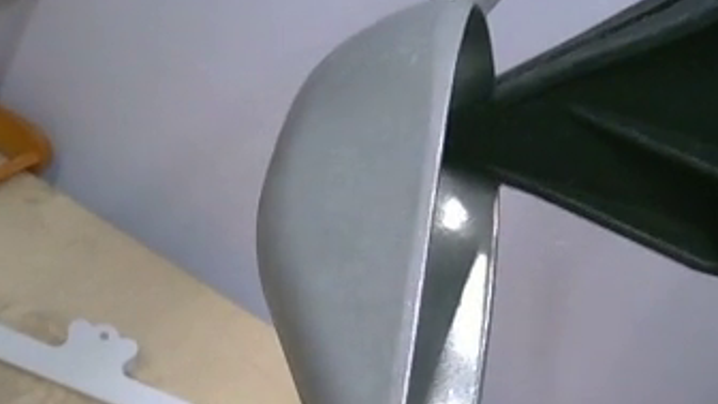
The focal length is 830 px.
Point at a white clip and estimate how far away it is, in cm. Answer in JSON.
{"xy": [90, 364], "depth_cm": 52.1}
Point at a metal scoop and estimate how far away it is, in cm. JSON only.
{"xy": [375, 240], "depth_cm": 12.5}
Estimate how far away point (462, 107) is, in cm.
20.2
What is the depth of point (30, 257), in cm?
57.4
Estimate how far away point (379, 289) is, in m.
0.12
